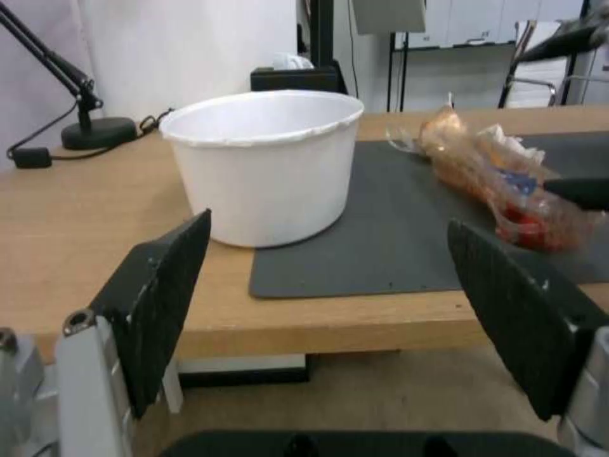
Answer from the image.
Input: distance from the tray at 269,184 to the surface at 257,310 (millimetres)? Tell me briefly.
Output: Straight line: 86 millimeters.
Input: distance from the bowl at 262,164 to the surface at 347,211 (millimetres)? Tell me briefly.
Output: Straight line: 142 millimeters.
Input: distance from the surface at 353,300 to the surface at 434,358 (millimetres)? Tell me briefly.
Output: Straight line: 1126 millimeters.
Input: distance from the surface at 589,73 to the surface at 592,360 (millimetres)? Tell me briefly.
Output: Straight line: 3951 millimeters.
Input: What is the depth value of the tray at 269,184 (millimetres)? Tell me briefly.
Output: The tray at 269,184 sits about 285 millimeters away.
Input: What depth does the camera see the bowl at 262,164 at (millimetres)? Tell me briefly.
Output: It's about 275 millimeters away.
